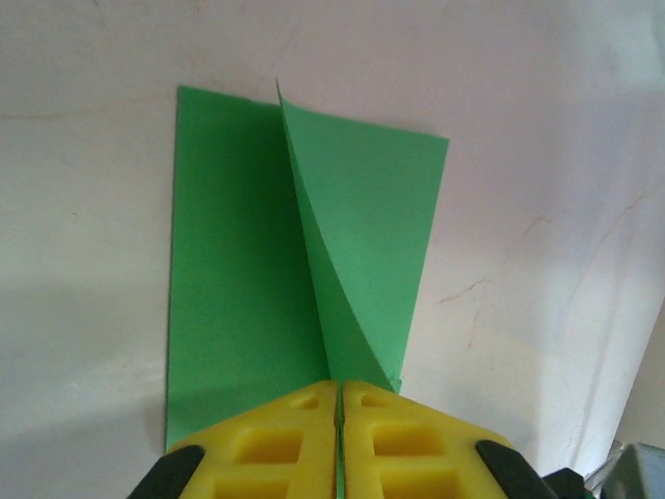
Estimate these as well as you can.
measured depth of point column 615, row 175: 28.3cm
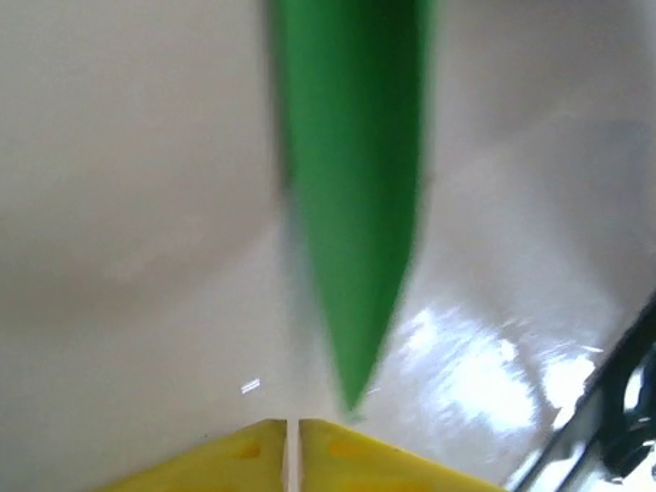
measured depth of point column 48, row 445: 7.7cm
